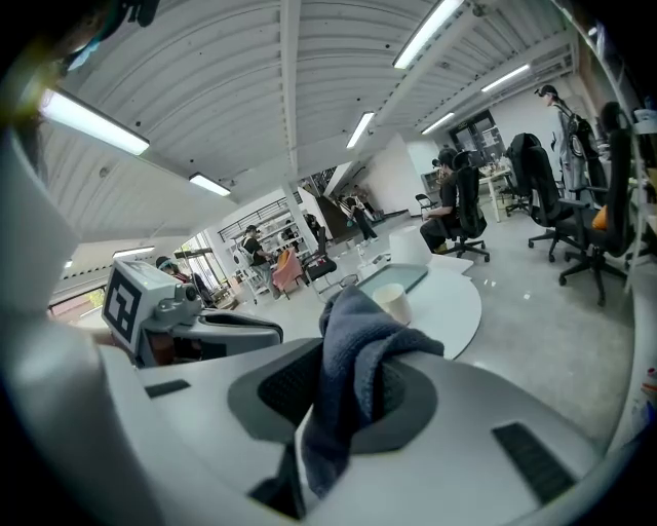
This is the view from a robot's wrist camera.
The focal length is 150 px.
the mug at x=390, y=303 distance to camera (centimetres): 34
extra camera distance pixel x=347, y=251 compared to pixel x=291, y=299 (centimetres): 158
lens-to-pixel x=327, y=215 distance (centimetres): 559
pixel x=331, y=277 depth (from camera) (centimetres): 296
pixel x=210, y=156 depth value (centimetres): 180
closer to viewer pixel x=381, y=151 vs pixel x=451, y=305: pixel x=451, y=305
